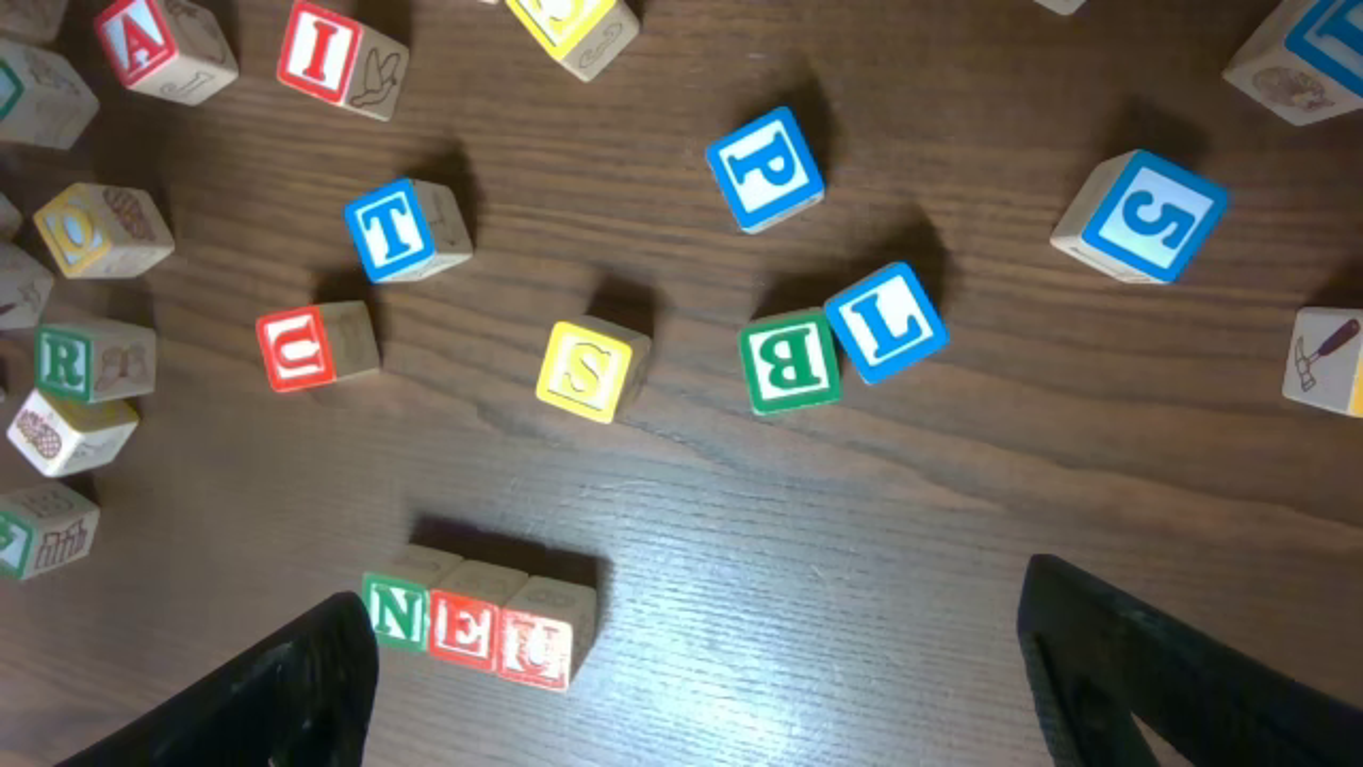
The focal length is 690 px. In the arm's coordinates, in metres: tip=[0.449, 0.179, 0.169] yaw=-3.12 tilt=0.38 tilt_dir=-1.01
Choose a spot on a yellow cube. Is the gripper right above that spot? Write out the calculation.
Yellow cube: pixel (599, 350)
Spot straight below the gripper: (770, 426)
Offset right in the image ≈ -0.057 m
Offset up in the image ≈ 0.030 m
Image right, in the arm's axes = (cos(yaw), sin(yaw)) = (cos(-3.12), sin(-3.12)) = (-1.000, -0.022)
Image up, in the arm's axes = (-sin(yaw), cos(yaw)) = (0.022, -1.000)
Move = offset right × image right + offset up × image up = -0.057 × (-1.000, -0.022) + 0.030 × (0.022, -1.000) = (0.058, -0.029) m
Target = tip + move = (0.449, 0.179) + (0.058, -0.029) = (0.507, 0.150) m
Length of the move = √(0.058² + (-0.029)²) = 0.065 m
Lined up (within 0.02 m)? 0.065 ≥ 0.02, so no
